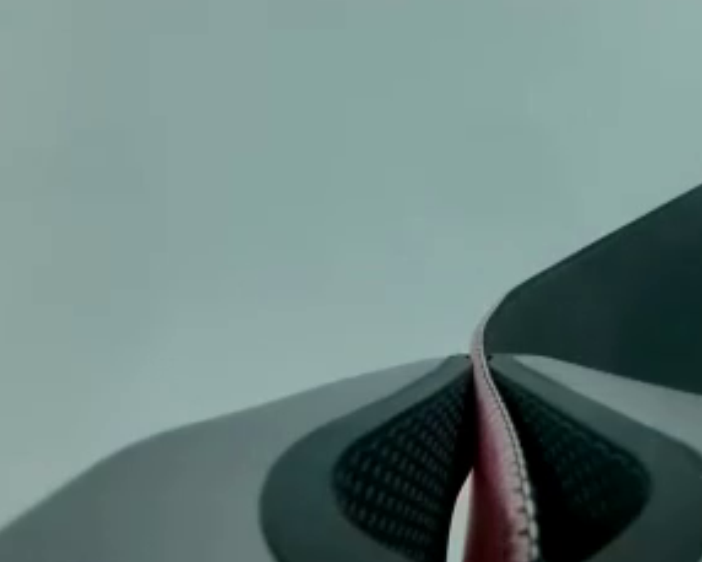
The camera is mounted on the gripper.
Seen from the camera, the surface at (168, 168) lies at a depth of 20 in.
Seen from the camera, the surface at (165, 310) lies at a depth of 19 in.
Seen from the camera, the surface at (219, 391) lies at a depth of 19 in.
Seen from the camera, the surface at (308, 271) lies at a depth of 20 in.
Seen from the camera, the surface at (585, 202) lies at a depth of 22 in.
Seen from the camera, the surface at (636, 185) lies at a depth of 23 in.
